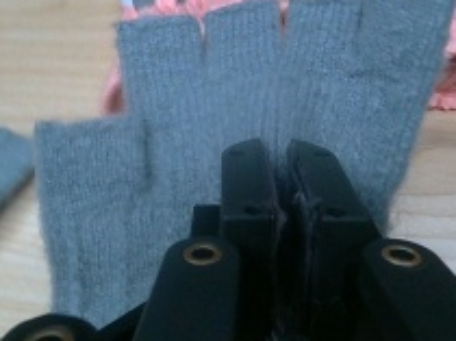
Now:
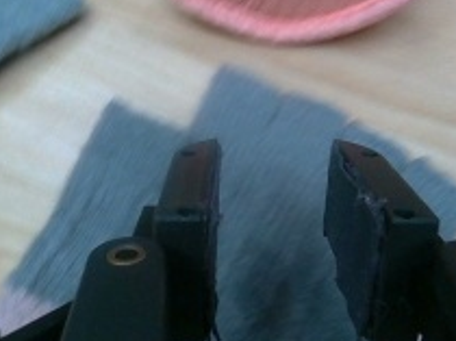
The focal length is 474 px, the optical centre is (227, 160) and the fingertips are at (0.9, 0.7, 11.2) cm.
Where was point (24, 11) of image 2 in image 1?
[2, 167]
